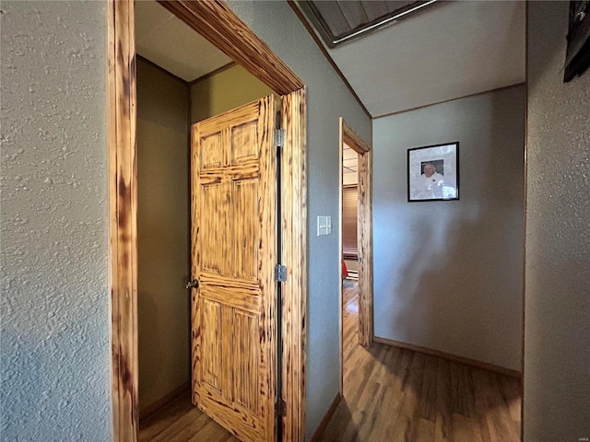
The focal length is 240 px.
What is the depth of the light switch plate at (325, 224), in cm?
162.7
